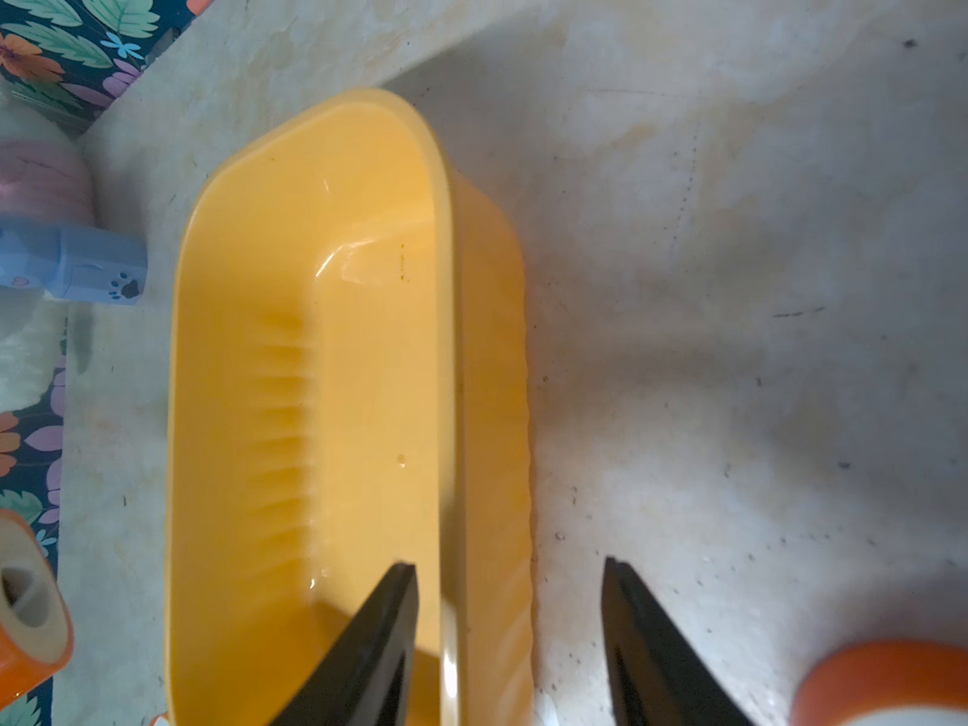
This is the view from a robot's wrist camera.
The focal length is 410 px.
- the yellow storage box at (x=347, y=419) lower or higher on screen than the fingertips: higher
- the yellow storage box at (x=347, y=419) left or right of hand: left
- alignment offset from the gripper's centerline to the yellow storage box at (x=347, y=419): left by 7.6 cm, down by 3.4 cm
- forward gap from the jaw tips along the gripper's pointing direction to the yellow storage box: 11.2 cm
